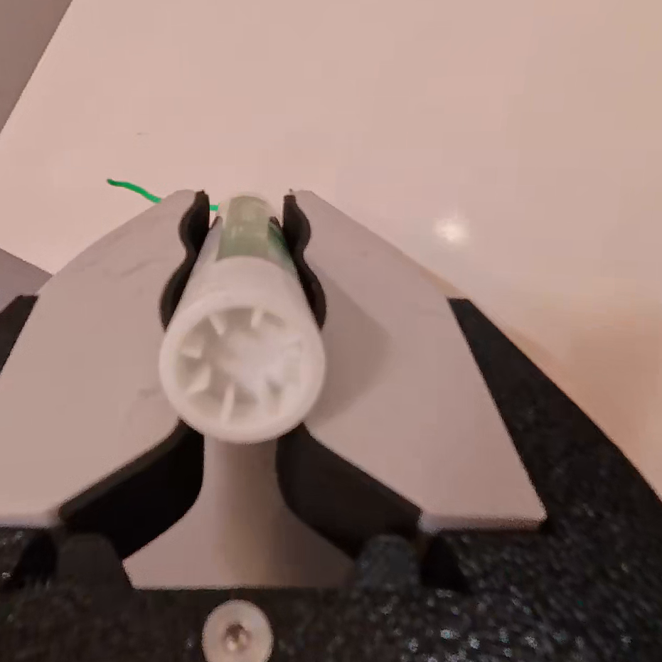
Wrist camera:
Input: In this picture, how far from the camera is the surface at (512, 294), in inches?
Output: approximately 6.6 inches
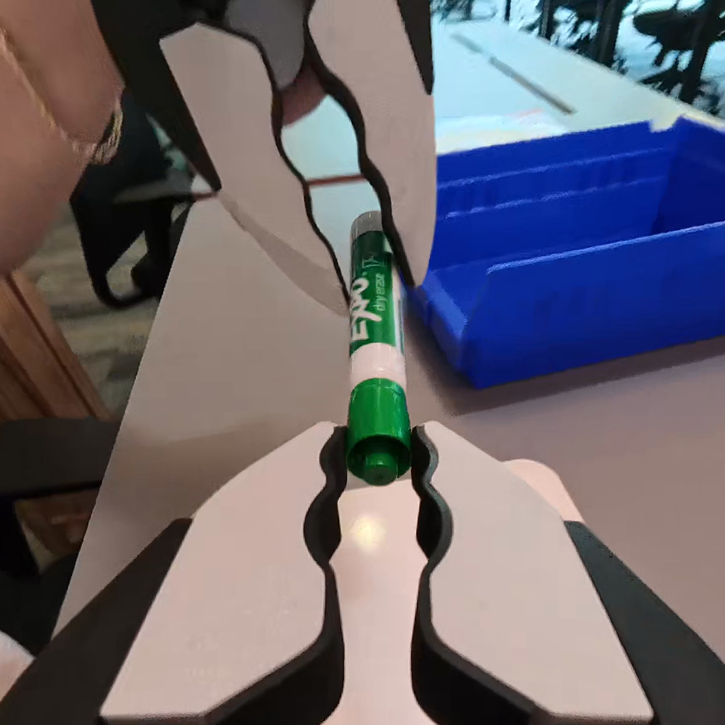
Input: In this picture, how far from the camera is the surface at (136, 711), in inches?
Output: approximately 2.2 inches
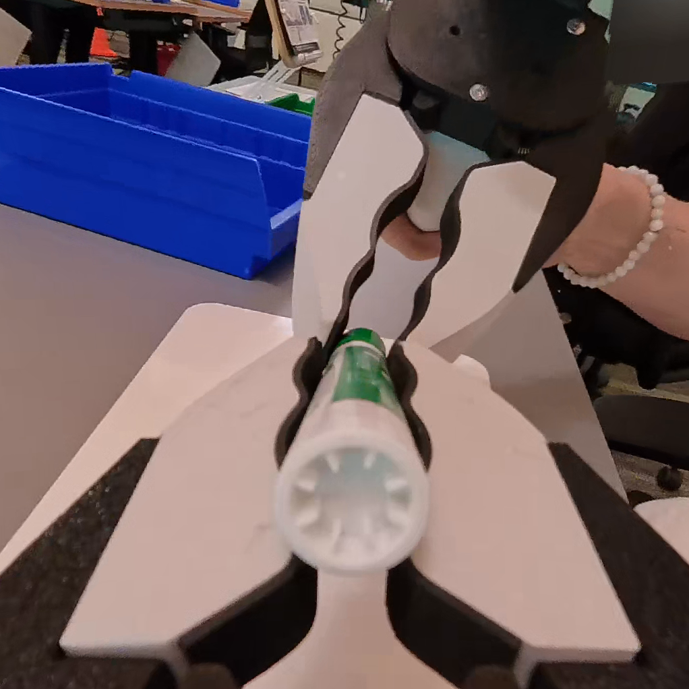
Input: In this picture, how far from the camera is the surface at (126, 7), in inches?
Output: approximately 116.5 inches
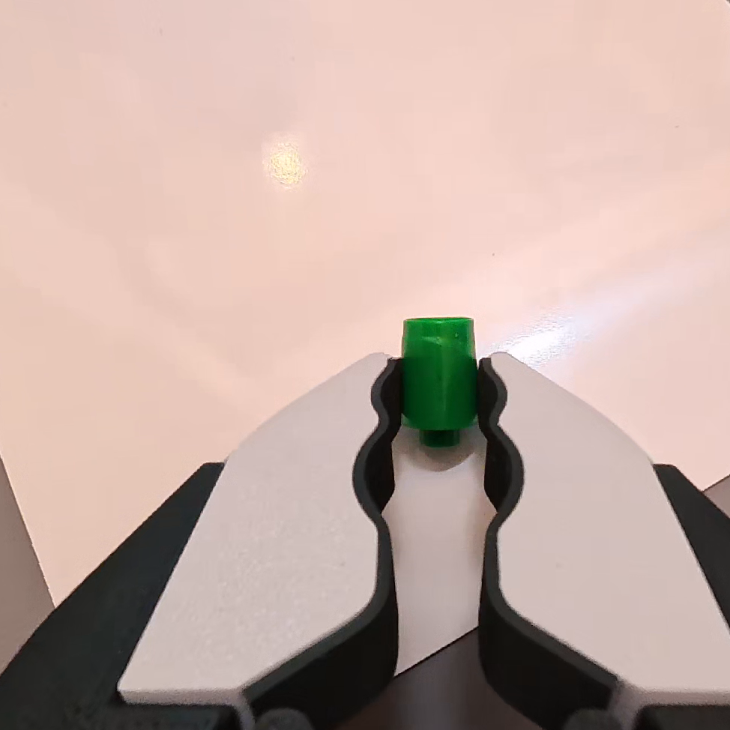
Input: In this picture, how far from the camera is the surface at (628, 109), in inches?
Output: approximately 6.4 inches
